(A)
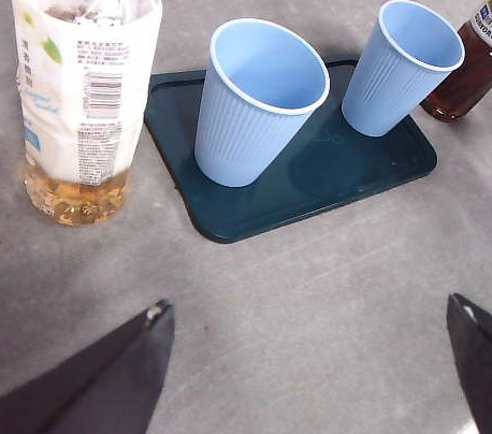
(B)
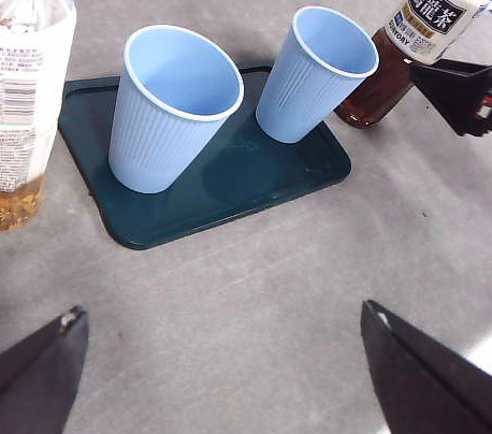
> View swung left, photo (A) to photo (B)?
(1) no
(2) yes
(1) no
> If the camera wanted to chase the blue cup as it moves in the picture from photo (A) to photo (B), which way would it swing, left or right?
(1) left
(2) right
(1) left
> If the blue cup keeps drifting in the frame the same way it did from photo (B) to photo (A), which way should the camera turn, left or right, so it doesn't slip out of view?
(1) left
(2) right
(2) right
